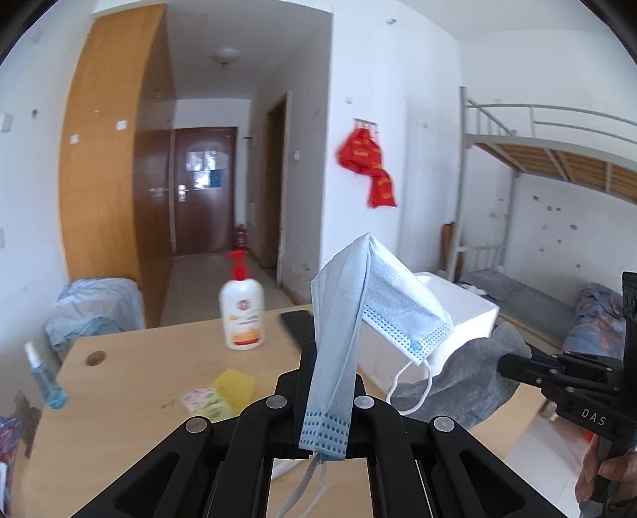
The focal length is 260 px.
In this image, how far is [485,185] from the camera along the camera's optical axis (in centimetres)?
208.9

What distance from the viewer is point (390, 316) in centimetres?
12.5

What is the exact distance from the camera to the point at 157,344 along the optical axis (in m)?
0.458

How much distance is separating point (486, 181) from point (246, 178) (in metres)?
3.301

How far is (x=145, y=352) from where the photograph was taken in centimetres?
42.5

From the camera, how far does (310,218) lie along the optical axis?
6.407ft

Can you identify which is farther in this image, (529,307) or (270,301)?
(270,301)

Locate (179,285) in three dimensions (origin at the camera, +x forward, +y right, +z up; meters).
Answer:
(2.641, -1.594, -0.270)

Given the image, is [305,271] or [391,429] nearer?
[391,429]

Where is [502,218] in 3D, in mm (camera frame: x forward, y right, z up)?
(1977, 1736, 429)

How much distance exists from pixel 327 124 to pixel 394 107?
2.130 feet

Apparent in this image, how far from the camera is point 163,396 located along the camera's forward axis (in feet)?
1.066

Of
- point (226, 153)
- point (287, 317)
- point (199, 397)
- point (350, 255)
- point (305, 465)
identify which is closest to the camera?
point (350, 255)

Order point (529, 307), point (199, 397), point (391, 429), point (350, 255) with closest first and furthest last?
point (391, 429) < point (350, 255) < point (199, 397) < point (529, 307)

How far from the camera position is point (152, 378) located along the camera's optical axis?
36.0 centimetres

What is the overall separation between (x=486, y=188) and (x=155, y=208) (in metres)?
3.233

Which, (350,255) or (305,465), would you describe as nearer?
(350,255)

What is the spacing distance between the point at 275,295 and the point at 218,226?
2.020 metres

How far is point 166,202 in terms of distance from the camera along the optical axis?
2.937 m

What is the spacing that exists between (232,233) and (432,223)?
3053 mm

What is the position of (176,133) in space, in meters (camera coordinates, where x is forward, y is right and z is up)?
(3.205, -2.151, 1.975)

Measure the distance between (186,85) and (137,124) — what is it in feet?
6.986

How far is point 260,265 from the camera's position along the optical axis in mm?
3317
